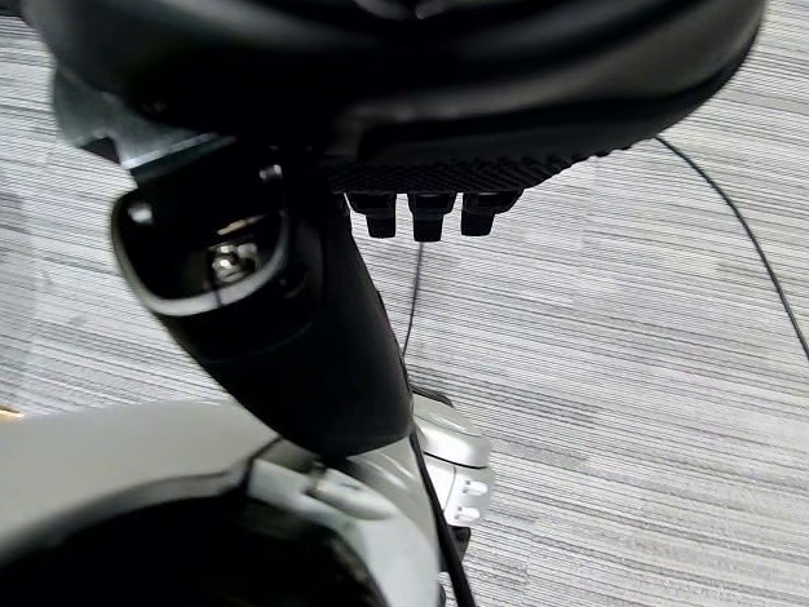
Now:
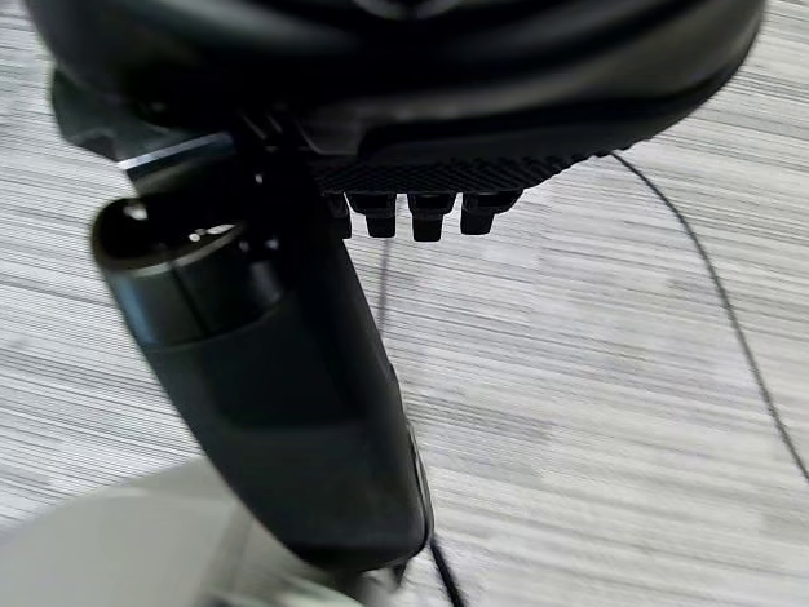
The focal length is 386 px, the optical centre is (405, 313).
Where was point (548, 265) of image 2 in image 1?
[592, 247]
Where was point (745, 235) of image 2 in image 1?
[794, 219]
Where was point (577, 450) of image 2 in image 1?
[622, 433]
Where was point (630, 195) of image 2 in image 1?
[675, 178]
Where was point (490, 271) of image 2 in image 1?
[533, 254]
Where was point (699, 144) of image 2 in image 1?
[744, 127]
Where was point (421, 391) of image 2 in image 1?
[465, 373]
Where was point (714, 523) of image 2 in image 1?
[765, 511]
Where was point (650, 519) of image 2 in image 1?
[699, 506]
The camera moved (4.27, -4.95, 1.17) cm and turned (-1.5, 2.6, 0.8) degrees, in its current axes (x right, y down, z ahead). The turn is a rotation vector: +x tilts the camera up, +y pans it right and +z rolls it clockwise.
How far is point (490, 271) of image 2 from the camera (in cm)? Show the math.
Same point in image 1: (533, 254)
Lens distortion: small
Corrected for the turn = (533, 254) rotated by (1.5, -2.6, -0.8) degrees = (513, 243)
Shift in y = 243 − 271 = -28 px
Pixels from centre = 243 − 313 = -70 px
Depth = (focal length × move down − pixels from centre × move ahead) / shift = (386 × (-4.95) − (-70) × 1.17) / (-28) = (-1910.7 − (-81.9)) / (-28) = -1828.8 / (-28) = 65.3 cm
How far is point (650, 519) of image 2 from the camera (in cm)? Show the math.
Same point in image 1: (699, 506)
Lens distortion: small
Corrected for the turn = (699, 506) rotated by (1.5, -2.6, -0.8) degrees = (671, 484)
Shift in y = 484 − 519 = -35 px
Pixels from centre = 484 − 313 = 171 px
Depth = (focal length × move down − pixels from centre × move ahead) / shift = (386 × (-4.95) − 171 × 1.17) / (-35) = (-1910.7 − 200.07) / (-35) = -2110.77 / (-35) = 60.3 cm
